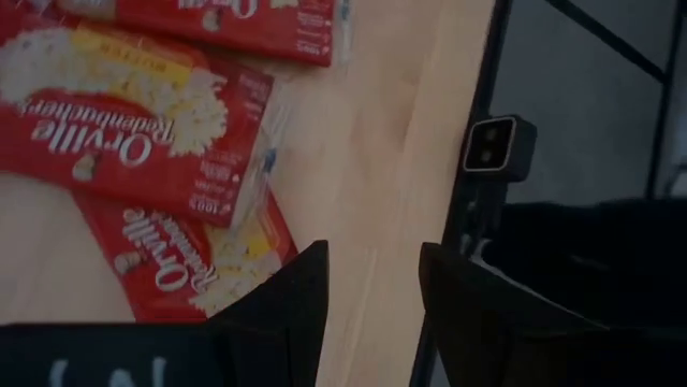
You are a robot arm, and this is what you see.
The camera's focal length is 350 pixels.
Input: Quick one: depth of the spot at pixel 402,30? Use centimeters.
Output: 28.5 centimeters
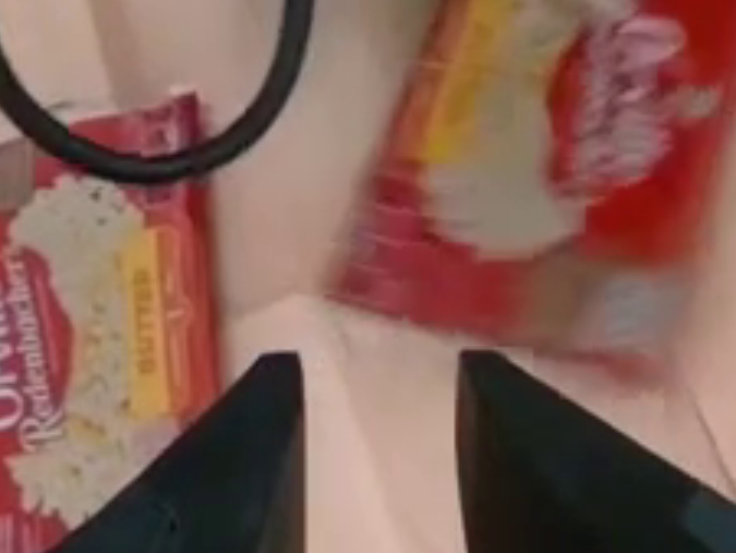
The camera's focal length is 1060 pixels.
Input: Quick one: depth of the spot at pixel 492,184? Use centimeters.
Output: 32.2 centimeters
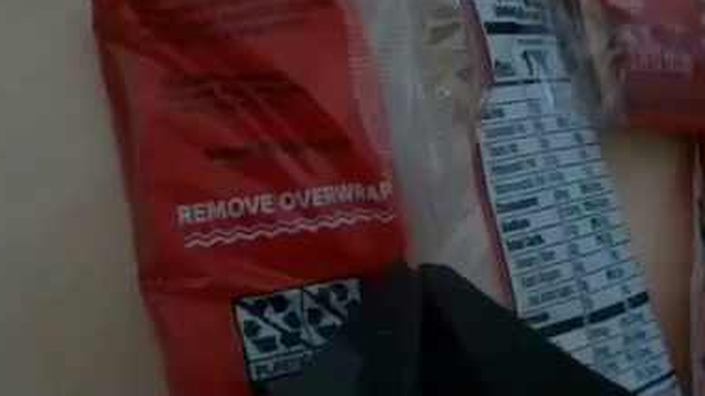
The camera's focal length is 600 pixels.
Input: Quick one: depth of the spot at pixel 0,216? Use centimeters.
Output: 9.3 centimeters
